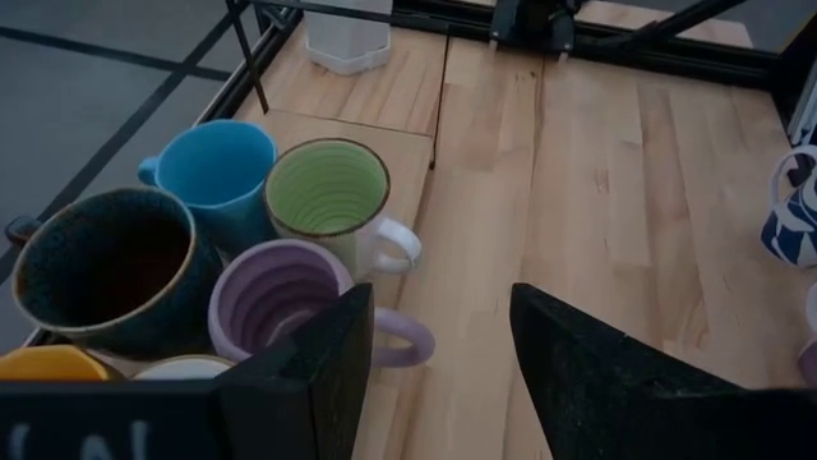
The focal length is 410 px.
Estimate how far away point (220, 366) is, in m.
0.21
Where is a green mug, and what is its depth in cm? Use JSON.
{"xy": [327, 185], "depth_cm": 32.1}
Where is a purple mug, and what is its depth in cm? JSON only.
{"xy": [287, 279], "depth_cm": 28.0}
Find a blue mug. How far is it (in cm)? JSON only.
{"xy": [211, 166], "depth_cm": 33.9}
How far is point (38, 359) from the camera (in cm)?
22.8
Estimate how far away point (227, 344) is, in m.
0.22
